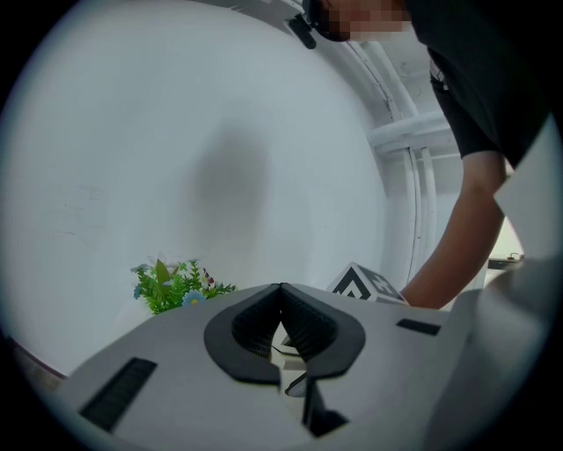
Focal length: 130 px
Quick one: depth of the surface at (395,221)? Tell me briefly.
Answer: Roughly 125.7 cm.
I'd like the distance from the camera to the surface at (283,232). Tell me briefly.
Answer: Close to 50.0 cm.
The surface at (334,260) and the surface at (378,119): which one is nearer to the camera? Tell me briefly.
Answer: Pretty sure it's the surface at (334,260).
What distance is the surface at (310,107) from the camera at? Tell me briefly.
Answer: 59.3 cm.
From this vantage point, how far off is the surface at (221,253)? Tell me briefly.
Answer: Maybe 37.1 cm.
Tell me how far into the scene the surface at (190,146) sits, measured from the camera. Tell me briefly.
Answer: 31.1 cm.
